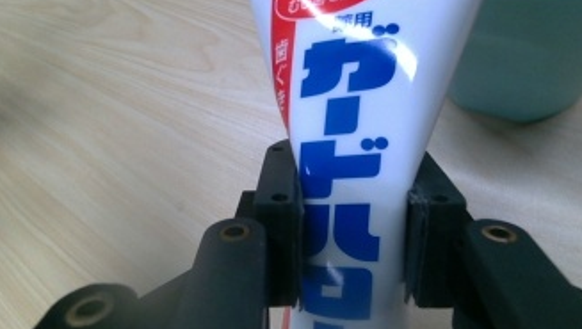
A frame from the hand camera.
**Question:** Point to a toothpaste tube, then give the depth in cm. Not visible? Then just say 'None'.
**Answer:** (360, 148), 7.6 centimetres

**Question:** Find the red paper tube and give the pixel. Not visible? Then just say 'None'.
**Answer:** None

